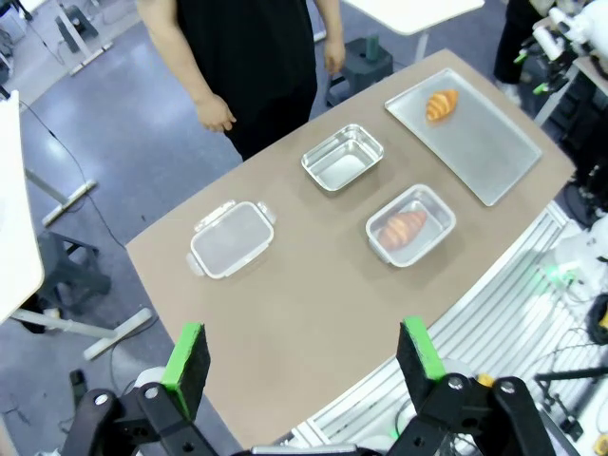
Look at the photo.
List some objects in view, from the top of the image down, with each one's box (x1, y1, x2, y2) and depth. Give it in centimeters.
gray plastic stool: [55, 6, 99, 53], 230.9 cm
gray plastic stool: [326, 37, 393, 106], 161.6 cm
silver metal tray: [385, 68, 542, 206], 86.4 cm
croissant: [427, 89, 459, 122], 86.5 cm
white table: [0, 91, 152, 359], 80.8 cm
silver metal container: [301, 124, 384, 193], 87.6 cm
silver metal container: [366, 184, 456, 268], 76.8 cm
clear plastic container: [186, 200, 276, 279], 80.4 cm
white table: [289, 201, 608, 456], 81.3 cm
croissant: [378, 211, 428, 251], 75.4 cm
gray plastic stool: [38, 232, 111, 309], 132.4 cm

